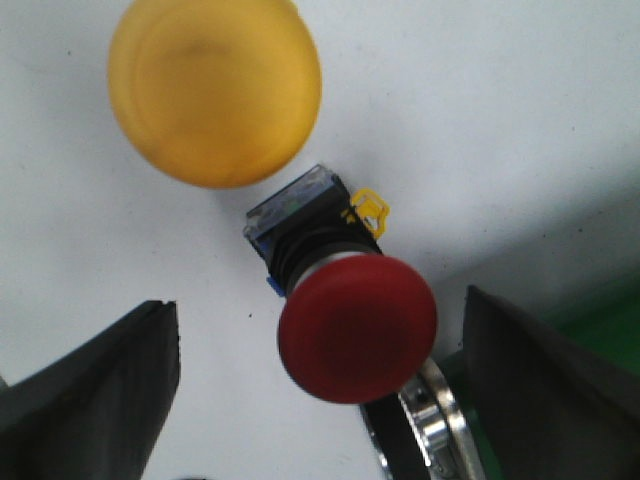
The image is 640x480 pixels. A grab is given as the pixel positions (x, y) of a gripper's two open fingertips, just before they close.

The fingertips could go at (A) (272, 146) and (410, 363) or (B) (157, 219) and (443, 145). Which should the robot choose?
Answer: A

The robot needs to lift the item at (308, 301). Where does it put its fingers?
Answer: [[233, 329], [428, 228]]

